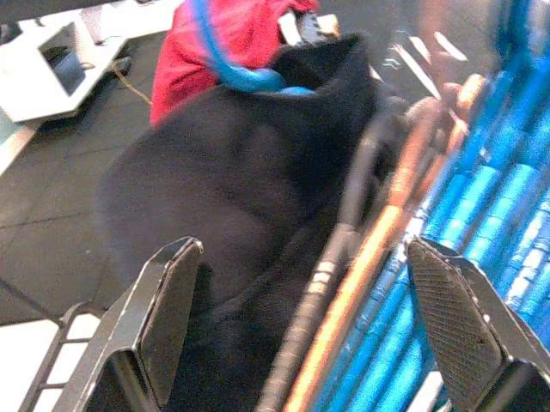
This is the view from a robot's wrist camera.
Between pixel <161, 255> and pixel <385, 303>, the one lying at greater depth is pixel <385, 303>.
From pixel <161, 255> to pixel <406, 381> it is 8 centimeters.
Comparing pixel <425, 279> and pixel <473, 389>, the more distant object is pixel <425, 279>.
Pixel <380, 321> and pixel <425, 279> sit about 3 centimeters from each other.
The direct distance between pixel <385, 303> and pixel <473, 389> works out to 4 centimeters.
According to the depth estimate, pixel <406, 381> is 11 centimeters from the camera.
